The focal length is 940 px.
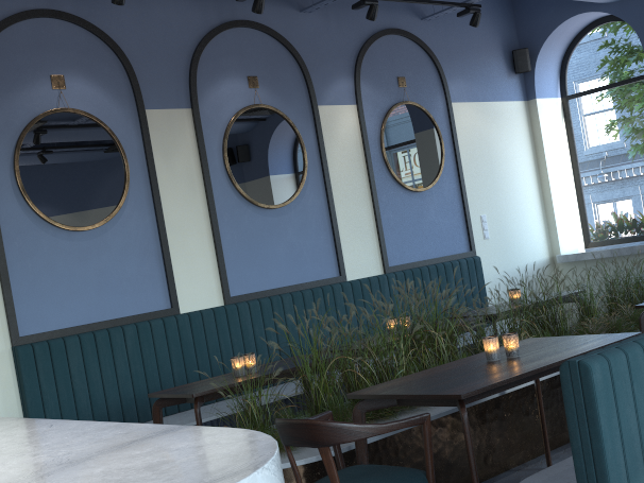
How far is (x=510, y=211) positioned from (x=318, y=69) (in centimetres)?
279

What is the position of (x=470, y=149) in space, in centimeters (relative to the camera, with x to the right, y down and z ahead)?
(148, -92, 945)

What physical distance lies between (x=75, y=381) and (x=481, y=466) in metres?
2.76

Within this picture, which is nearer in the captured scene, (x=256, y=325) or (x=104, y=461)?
(x=104, y=461)

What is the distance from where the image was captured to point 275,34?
7.88 meters

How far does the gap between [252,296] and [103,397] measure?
1.52 m

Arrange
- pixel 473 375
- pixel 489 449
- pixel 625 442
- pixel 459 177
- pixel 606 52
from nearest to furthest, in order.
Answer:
pixel 625 442 → pixel 473 375 → pixel 489 449 → pixel 459 177 → pixel 606 52

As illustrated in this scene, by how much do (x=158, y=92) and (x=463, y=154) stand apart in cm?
349

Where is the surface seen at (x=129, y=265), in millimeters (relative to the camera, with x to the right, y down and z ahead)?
(-1378, 176, 6729)

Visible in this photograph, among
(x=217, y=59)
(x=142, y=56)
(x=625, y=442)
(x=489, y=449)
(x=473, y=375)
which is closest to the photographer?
(x=625, y=442)

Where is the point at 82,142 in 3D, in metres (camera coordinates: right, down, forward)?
(-1.67, -0.69, 6.59)

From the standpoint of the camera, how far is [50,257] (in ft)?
20.8

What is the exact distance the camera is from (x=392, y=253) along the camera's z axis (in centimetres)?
853

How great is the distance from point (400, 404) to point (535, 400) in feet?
5.35

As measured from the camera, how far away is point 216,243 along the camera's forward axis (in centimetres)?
722

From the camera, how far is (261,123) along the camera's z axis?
7.69 meters

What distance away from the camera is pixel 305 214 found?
25.9 ft

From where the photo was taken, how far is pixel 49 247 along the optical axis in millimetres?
6342

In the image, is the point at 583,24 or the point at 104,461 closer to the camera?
the point at 104,461

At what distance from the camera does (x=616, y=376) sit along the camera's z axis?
3.00 meters

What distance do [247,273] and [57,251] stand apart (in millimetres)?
1596

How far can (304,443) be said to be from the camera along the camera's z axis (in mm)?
3647

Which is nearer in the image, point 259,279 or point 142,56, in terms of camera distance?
point 142,56
